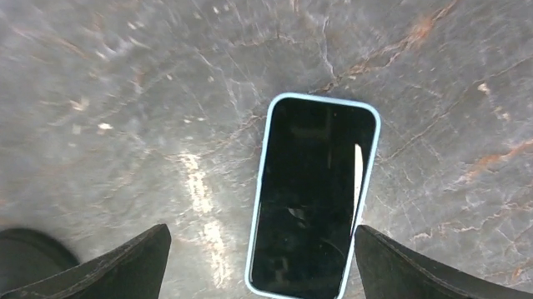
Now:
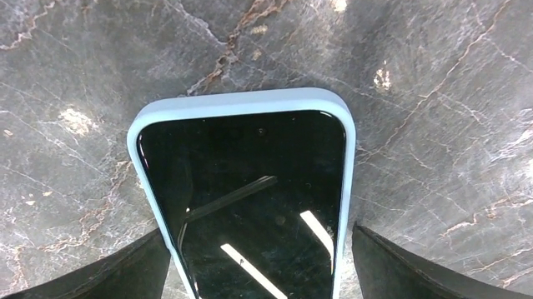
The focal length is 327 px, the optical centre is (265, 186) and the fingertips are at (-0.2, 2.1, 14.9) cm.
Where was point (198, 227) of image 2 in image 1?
[281, 170]
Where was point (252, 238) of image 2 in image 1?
[310, 188]
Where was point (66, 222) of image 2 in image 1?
[195, 142]
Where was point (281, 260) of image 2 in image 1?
[323, 209]
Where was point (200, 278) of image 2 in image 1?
[264, 215]
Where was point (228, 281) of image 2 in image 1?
[281, 221]
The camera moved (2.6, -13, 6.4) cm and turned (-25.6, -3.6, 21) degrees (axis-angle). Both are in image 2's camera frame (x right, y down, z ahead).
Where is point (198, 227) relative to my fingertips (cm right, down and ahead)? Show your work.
Match in image 1: (281, 170)
Lens distortion: small
Corrected for the turn = (281, 170) rotated by (25.6, 3.6, -21) degrees = (268, 3)
Parallax in y = 3 - 227 = -224 px
Pixels from centre = 3 - 186 = -183 px
Depth = (focal length · move down - pixels from centre · move ahead) / parallax = (327 · (-13) - (-183) · 6.4) / (-224) = (-4251 - (-1171.2)) / (-224) = -3079.8 / (-224) = 13.7 cm
Right of the camera = (x - centre x) · depth / focal length = (198 - 265) · 13.7 / 327 = -2.8 cm
Down from the camera = (y - centre y) · depth / focal length = (227 - 186) · 13.7 / 327 = 1.7 cm
From the fingertips = (right, down, depth) - fingertips = (-2.8, 1.7, 13.7) - (-0.2, 2.1, 14.9) = (-2.6, -0.4, -1.2) cm
Between the fingers? maybe
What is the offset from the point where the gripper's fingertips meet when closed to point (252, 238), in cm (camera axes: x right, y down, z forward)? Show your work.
Match in image 1: (310, 188)
Lens distortion: small
Corrected for the turn = (310, 188) rotated by (25.6, 3.6, -21) degrees = (306, 11)
Parallax in y = 11 - 238 = -227 px
Pixels from centre = 11 - 186 = -175 px
Depth = (focal length · move down - pixels from centre · move ahead) / parallax = (327 · (-13) - (-175) · 6.4) / (-227) = (-4251 - (-1120)) / (-227) = -3131 / (-227) = 13.8 cm
Right of the camera = (x - centre x) · depth / focal length = (252 - 265) · 13.8 / 327 = -0.5 cm
Down from the camera = (y - centre y) · depth / focal length = (238 - 186) · 13.8 / 327 = 2.2 cm
From the fingertips = (right, down, depth) - fingertips = (-0.5, 2.2, 13.8) - (-0.2, 2.1, 14.9) = (-0.3, 0.1, -1.1) cm
Between the fingers? yes
